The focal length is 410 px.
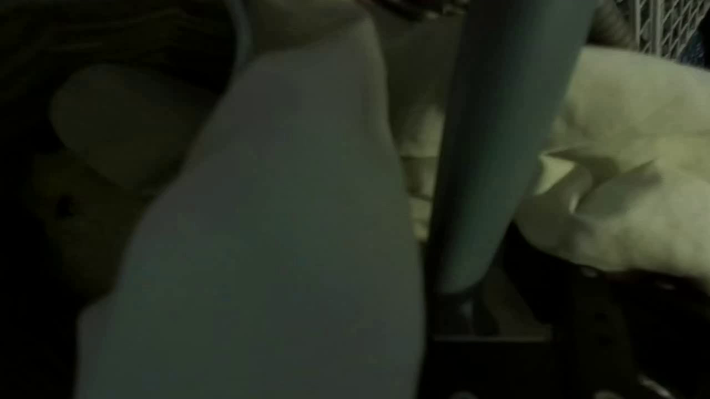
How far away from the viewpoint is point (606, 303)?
0.326 feet

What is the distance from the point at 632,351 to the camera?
0.274 ft

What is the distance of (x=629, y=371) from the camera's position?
0.077m
